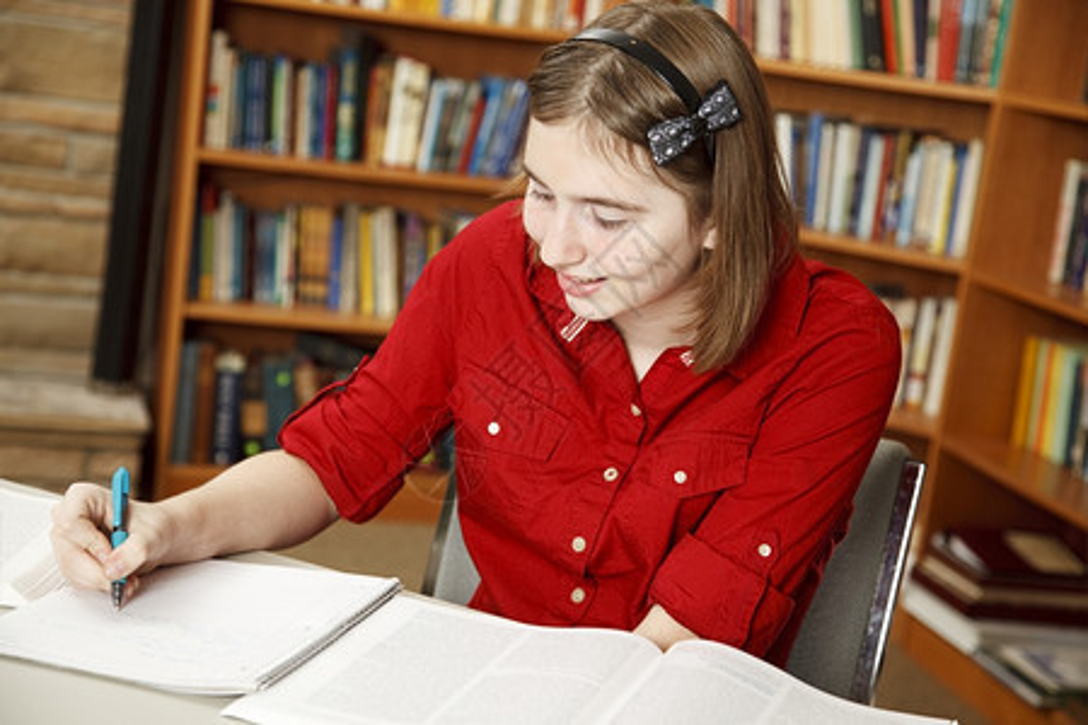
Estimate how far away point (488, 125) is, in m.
3.51
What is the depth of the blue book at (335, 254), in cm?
355.9
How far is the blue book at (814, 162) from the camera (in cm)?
343.2
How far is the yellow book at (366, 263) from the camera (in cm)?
357.0
